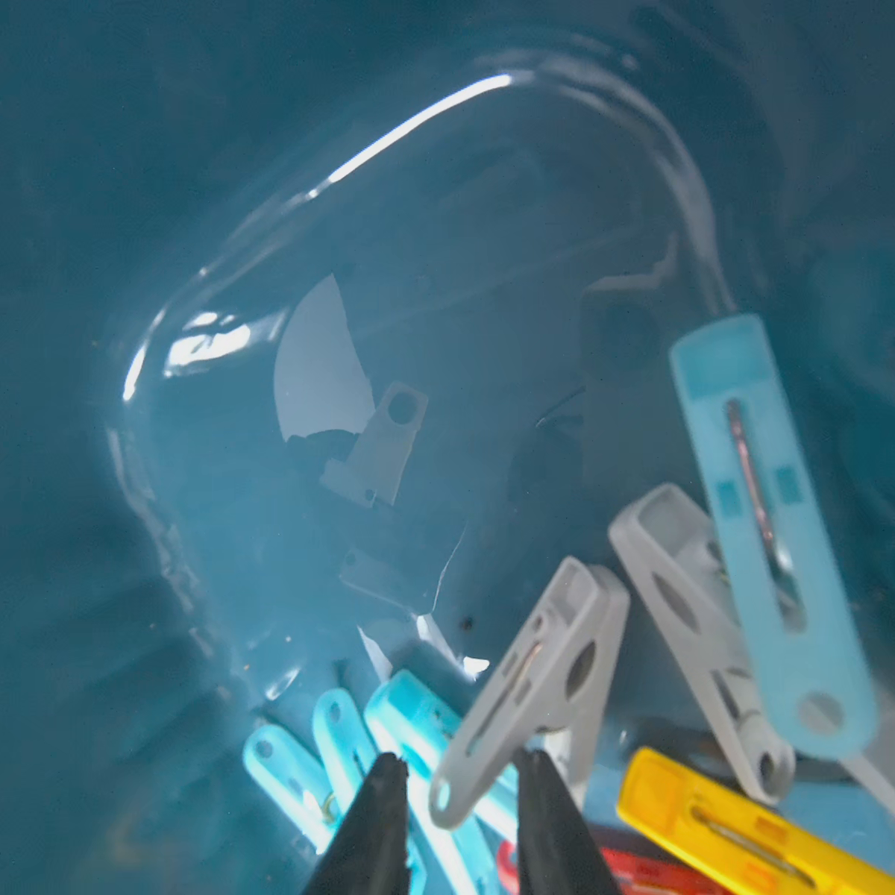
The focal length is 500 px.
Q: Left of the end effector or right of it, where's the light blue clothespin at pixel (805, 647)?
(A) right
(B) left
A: A
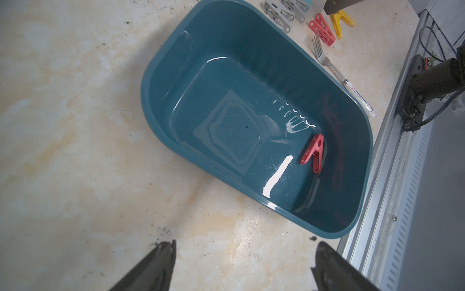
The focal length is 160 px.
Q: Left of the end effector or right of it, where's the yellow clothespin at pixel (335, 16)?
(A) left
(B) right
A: B
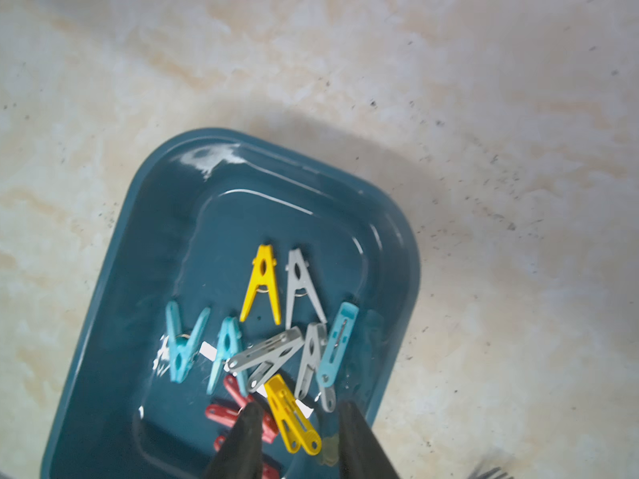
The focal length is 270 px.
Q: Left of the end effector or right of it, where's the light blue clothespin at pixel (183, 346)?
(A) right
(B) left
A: B
